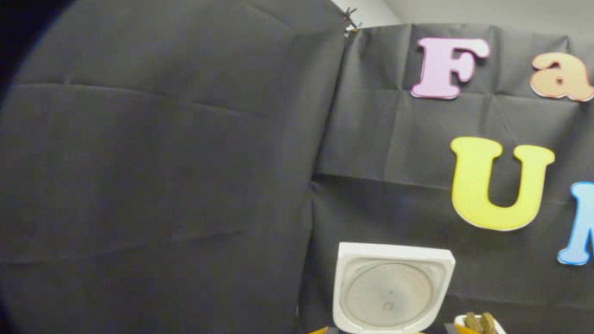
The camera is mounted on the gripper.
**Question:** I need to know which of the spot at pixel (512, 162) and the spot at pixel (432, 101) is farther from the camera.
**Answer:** the spot at pixel (432, 101)

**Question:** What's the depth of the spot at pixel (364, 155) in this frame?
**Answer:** roughly 41.3 in

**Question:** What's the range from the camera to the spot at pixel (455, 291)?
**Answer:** roughly 28.4 in

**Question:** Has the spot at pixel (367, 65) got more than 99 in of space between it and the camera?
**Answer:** no

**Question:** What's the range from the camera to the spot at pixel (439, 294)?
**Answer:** roughly 19.4 in

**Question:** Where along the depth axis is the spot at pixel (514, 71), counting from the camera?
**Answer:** roughly 29.6 in

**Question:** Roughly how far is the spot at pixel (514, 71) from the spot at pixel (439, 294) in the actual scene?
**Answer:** roughly 37.3 in

